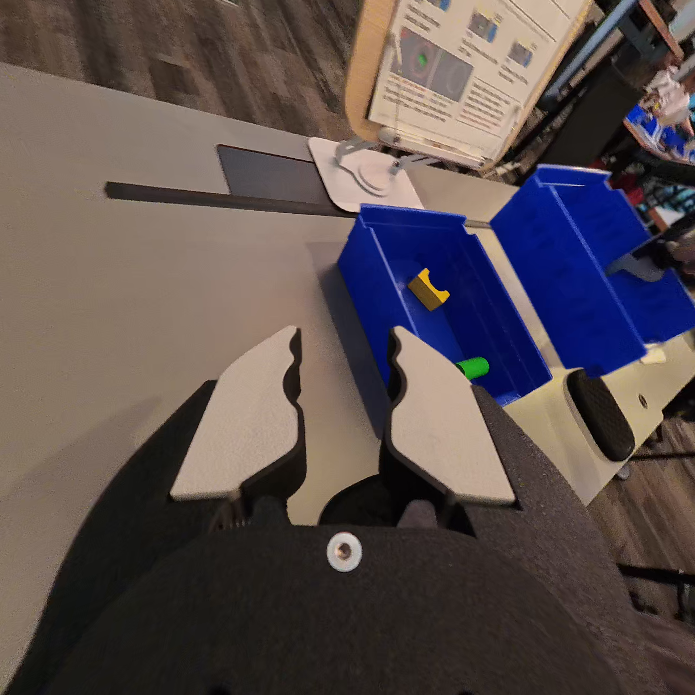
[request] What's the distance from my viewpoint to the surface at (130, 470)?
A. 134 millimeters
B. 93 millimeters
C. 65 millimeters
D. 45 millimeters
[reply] C. 65 millimeters
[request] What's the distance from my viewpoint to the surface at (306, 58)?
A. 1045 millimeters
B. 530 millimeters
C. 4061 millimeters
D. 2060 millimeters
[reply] D. 2060 millimeters
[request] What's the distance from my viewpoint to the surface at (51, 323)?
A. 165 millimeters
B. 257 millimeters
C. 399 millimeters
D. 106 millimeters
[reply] B. 257 millimeters
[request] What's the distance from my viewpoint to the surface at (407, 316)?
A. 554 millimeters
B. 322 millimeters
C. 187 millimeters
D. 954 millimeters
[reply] B. 322 millimeters
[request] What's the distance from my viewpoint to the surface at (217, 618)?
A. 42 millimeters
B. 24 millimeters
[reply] A. 42 millimeters
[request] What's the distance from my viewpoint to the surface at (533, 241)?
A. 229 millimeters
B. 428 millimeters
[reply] B. 428 millimeters
